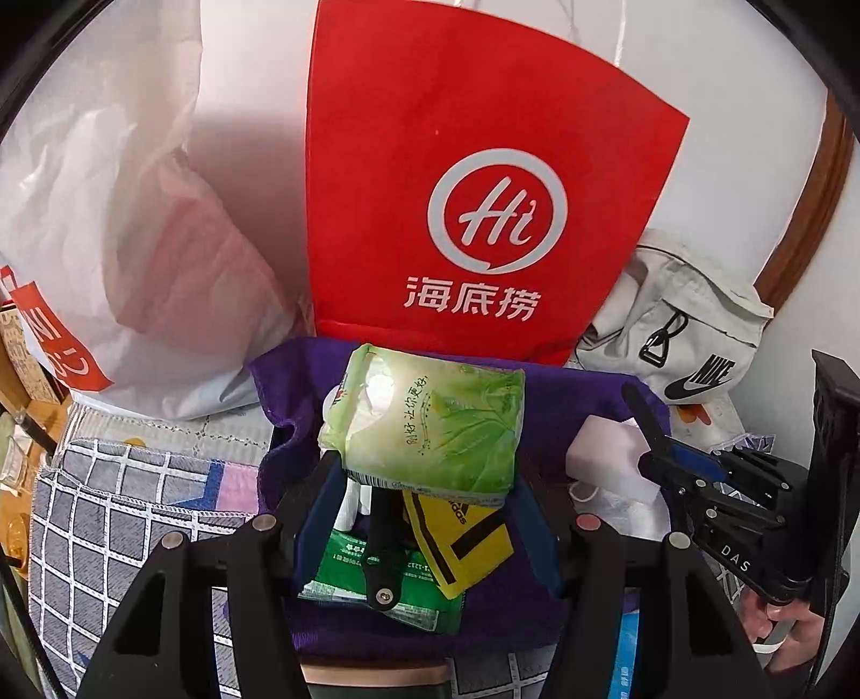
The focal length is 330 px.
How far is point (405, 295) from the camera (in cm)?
22.1
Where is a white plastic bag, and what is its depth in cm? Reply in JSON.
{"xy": [148, 304], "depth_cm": 11.6}
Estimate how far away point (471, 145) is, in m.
0.141
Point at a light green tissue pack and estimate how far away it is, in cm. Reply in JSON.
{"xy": [428, 426], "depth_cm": 11.4}
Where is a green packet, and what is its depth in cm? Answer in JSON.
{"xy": [422, 607], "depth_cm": 16.5}
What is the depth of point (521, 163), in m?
0.148
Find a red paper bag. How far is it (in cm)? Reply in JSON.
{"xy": [488, 171], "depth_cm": 15.2}
